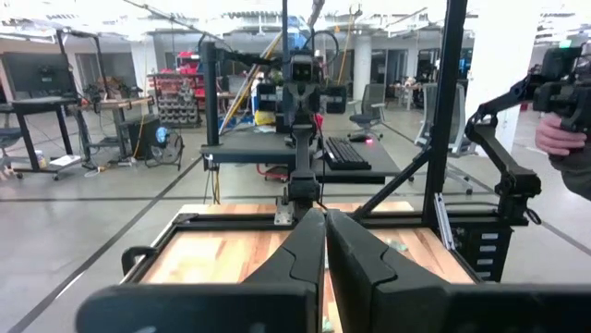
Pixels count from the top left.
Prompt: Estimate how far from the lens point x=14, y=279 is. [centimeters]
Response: 178

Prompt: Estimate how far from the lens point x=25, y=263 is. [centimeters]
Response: 191

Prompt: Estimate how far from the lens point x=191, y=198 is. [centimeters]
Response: 273

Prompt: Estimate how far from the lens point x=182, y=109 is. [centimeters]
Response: 439

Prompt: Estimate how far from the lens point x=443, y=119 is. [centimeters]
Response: 65

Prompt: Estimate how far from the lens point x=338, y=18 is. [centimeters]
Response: 372

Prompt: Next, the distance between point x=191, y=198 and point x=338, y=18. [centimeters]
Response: 279

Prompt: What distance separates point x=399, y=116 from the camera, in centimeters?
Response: 454

